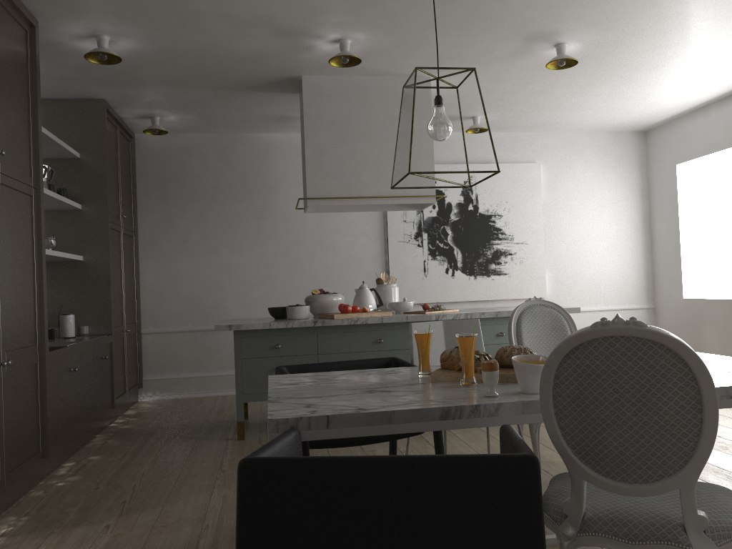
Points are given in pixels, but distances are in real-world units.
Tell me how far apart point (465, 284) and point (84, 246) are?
334cm

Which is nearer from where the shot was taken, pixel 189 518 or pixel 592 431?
pixel 592 431

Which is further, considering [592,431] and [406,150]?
[406,150]

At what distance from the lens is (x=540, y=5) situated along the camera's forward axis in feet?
11.1

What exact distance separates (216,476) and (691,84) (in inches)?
175

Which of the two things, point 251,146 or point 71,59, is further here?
point 251,146

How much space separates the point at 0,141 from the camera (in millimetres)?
2846

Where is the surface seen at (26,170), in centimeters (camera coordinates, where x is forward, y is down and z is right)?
(314, -52, -168)

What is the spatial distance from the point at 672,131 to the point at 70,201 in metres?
5.26

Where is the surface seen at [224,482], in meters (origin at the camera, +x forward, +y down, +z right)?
(3.05, 1.00, -0.68)

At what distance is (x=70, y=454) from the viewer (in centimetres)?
368

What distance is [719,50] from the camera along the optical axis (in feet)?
13.7

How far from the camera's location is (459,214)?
606 cm

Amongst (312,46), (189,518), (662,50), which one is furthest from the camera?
(662,50)

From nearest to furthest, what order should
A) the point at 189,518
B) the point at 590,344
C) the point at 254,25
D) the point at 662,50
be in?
the point at 590,344, the point at 189,518, the point at 254,25, the point at 662,50

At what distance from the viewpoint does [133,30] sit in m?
3.48

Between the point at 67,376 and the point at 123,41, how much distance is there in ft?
6.34

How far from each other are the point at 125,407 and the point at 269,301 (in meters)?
1.51

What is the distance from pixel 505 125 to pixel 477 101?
0.92m

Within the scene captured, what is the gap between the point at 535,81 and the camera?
4651mm

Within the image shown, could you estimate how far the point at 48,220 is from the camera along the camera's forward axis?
455cm

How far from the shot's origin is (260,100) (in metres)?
4.83

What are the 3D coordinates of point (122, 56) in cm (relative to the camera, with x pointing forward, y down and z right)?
(385, -132, -148)
